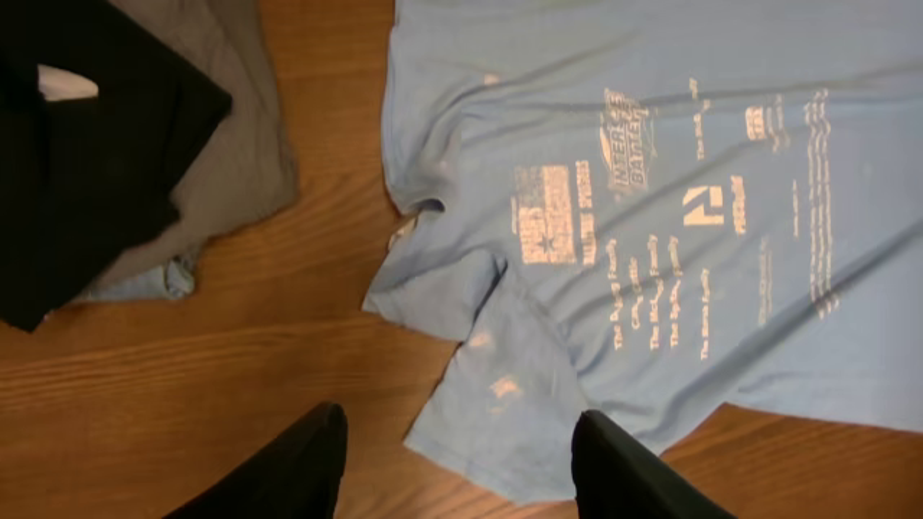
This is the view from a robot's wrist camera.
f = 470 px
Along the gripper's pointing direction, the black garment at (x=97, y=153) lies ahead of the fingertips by 8.9 inches.
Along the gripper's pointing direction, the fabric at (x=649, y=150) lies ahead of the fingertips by 14.7 inches.
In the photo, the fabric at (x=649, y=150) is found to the right of the gripper.
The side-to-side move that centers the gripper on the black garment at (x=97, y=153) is 9.2 inches to the left.
